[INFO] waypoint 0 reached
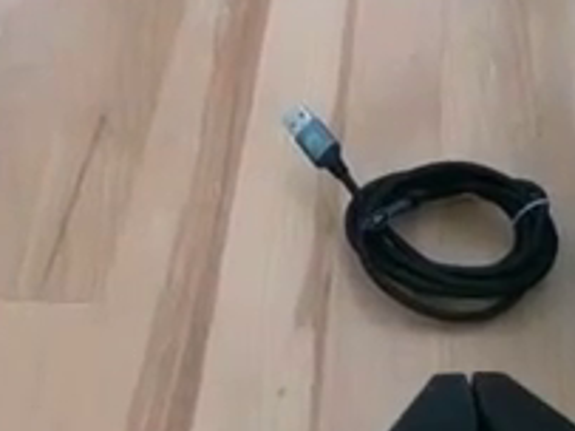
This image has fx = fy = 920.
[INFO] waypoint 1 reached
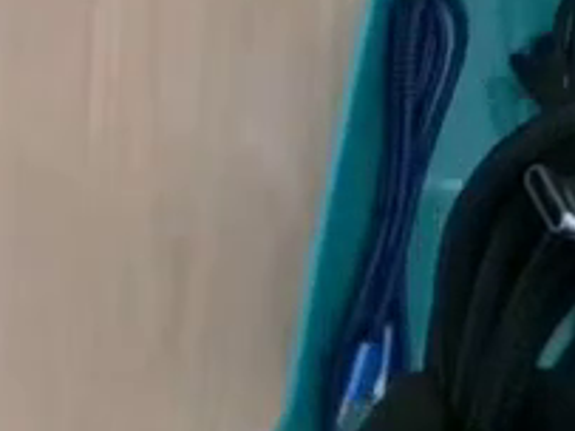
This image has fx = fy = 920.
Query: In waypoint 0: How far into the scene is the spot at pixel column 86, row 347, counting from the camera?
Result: The camera's distance to the spot at pixel column 86, row 347 comes out to 36.8 centimeters.
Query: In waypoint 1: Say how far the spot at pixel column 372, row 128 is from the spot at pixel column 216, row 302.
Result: The real-world distance between the spot at pixel column 372, row 128 and the spot at pixel column 216, row 302 is approximately 7.4 centimeters.
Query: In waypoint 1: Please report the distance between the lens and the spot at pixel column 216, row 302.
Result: The spot at pixel column 216, row 302 lies at roughly 29.0 centimeters from the camera.
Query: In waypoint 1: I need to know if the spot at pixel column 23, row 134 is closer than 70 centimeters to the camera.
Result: yes
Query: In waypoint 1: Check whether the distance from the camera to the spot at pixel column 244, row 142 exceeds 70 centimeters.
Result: no
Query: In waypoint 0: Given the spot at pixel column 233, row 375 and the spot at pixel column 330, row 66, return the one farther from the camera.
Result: Looking at the spot at pixel column 233, row 375 and the spot at pixel column 330, row 66, the one further back is the spot at pixel column 330, row 66.
